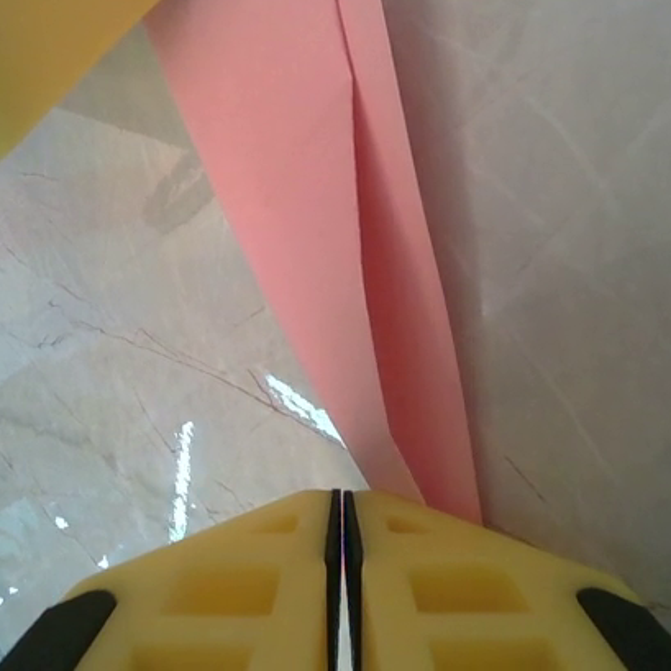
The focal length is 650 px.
<question>Using the camera on the wrist, should the hand be nudged up or down to point right at the paper near (248, 38)?</question>
<answer>up</answer>
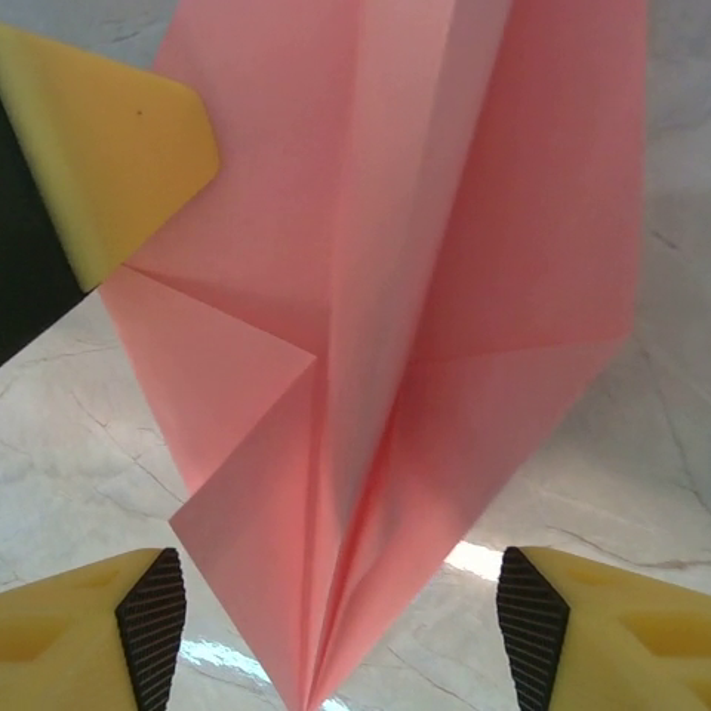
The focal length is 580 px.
<question>Using the camera on the wrist, should the hand be nudged up or down to point right at the pink paper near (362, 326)?</question>
<answer>up</answer>
